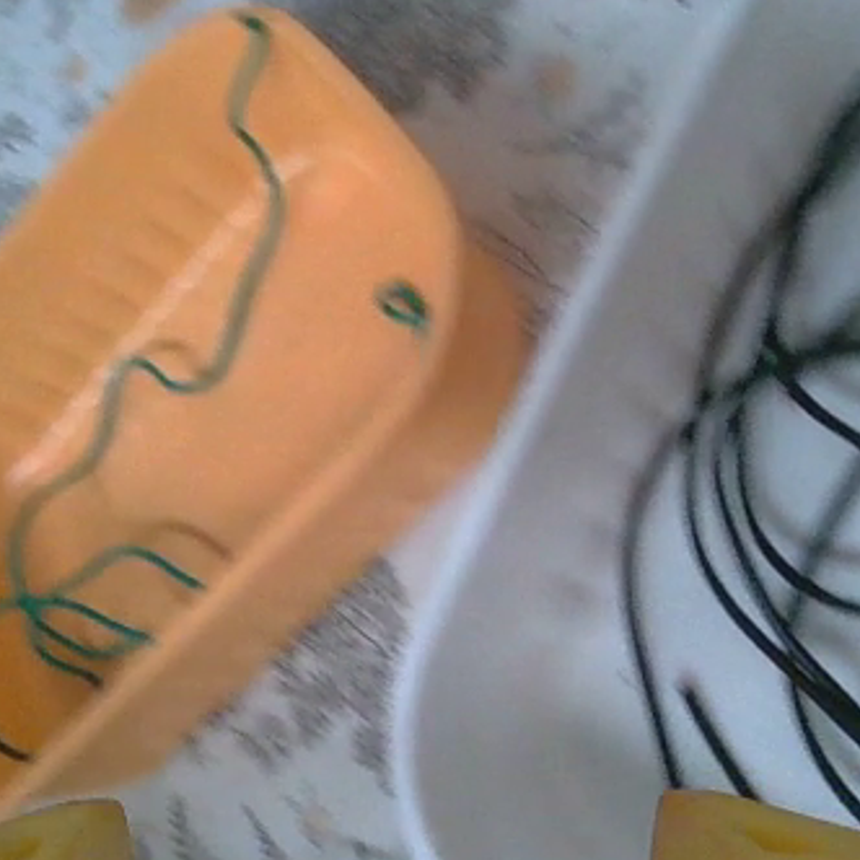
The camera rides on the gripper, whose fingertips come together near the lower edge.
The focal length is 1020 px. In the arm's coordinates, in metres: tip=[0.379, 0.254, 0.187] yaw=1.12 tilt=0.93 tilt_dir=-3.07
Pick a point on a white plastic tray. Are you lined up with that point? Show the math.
White plastic tray: pixel (524, 760)
Spot straight below the gripper: (803, 817)
Error right in the picture ≈ -0.056 m
Error up in the picture ≈ 0.014 m
Picture right, in the arm's axes = (cos(yaw), sin(yaw)) = (cos(1.12), sin(1.12)) = (0.436, 0.900)
Picture up, in the arm's axes = (-sin(yaw), cos(yaw)) = (-0.900, 0.436)
Move = error right × picture right + error up × picture up = -0.056 × (0.436, 0.900) + 0.014 × (-0.900, 0.436) = (-0.037, -0.044) m
Target = tip + move = (0.379, 0.254) + (-0.037, -0.044) = (0.342, 0.210) m
Distance to move = √((-0.037)² + (-0.044)²) = 0.057 m
Lined up (within 0.02 m)? 0.057 ≥ 0.02, so no
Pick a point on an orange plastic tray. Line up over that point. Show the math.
Orange plastic tray: pixel (278, 477)
Spot straight below the gripper: (803, 817)
Error right in the picture ≈ -0.145 m
Error up in the picture ≈ 0.105 m
Picture right, in the arm's axes = (cos(yaw), sin(yaw)) = (cos(1.12), sin(1.12)) = (0.436, 0.900)
Picture up, in the arm's axes = (-sin(yaw), cos(yaw)) = (-0.900, 0.436)
Move = error right × picture right + error up × picture up = -0.145 × (0.436, 0.900) + 0.105 × (-0.900, 0.436) = (-0.158, -0.085) m
Target = tip + move = (0.379, 0.254) + (-0.158, -0.085) = (0.221, 0.169) m
Distance to move = √((-0.158)² + (-0.085)²) = 0.179 m
Already lined up (within 0.02 m)? 0.179 ≥ 0.02, so no
